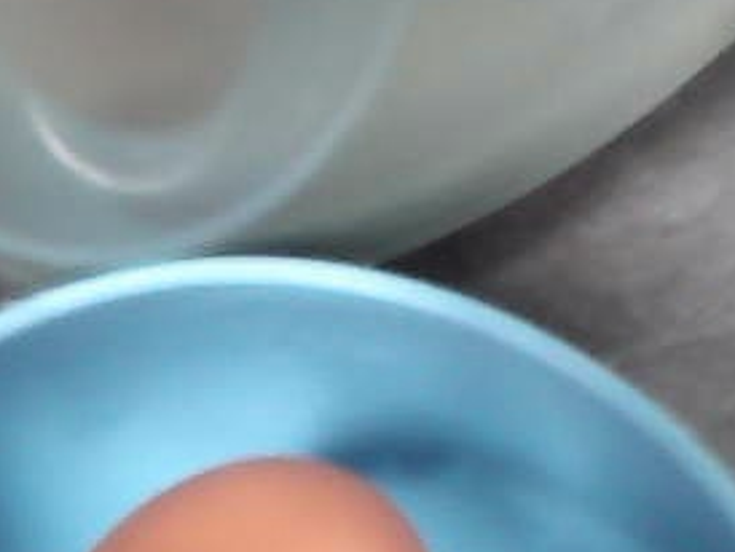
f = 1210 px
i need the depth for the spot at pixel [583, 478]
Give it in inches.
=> about 5.2 inches
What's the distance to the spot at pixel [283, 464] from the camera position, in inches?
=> about 4.8 inches
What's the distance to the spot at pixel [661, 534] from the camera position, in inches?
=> about 5.0 inches
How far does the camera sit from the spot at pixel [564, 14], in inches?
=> about 4.8 inches
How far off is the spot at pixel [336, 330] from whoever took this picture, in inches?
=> about 5.0 inches
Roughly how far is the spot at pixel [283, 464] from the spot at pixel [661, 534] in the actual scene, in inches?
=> about 1.6 inches
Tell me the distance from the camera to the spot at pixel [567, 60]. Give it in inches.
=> about 5.0 inches
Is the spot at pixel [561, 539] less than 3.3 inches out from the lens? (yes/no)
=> no
